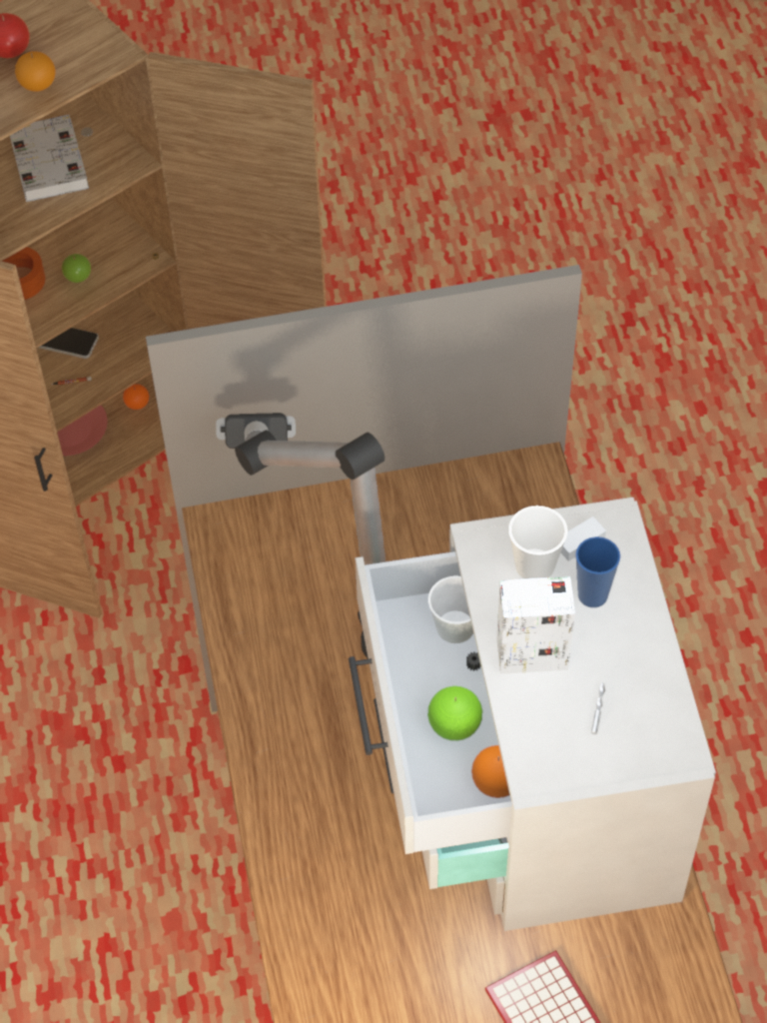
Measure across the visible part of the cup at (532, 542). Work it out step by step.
True size ≈ 7.9 cm
Edge pixels: (511, 542), (563, 542)
Size in pixels = 563 - 511 = 52 px
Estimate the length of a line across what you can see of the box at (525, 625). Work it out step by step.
True size ≈ 10.8 cm
Edge pixels: (498, 627), (573, 623)
Size in pixels = sqrt((573 - 498)^2 + (627 - 623)^2) = 75 px
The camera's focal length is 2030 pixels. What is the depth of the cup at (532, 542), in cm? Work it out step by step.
Depth = focal length * true size / size in pixels = 2030 * 7.9 / 52 = 308.4 cm
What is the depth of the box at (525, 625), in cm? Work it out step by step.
Depth = focal length * true size / size in pixels = 2030 * 10.8 / 75 = 292.3 cm
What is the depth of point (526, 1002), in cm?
315.4
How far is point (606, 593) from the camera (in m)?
3.037
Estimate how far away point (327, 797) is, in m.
3.377
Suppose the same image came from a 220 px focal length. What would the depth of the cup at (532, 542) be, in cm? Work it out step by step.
Depth = focal length * true size / size in pixels = 220 * 7.9 / 52 = 33.4 cm
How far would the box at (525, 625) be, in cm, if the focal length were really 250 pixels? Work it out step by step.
Depth = focal length * true size / size in pixels = 250 * 10.8 / 75 = 36.0 cm
